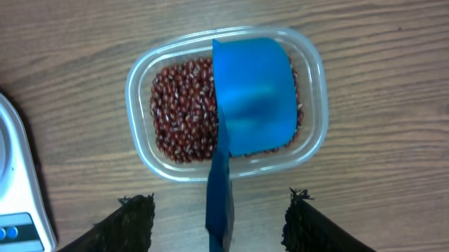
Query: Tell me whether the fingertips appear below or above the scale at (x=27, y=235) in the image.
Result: above
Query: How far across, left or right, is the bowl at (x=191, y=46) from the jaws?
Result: left: 2.5cm
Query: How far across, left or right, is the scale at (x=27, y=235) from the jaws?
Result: left: 22.5cm
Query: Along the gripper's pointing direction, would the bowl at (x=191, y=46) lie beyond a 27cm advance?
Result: no
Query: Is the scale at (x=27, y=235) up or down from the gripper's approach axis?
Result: down
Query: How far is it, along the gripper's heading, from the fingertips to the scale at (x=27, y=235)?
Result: 11.0cm
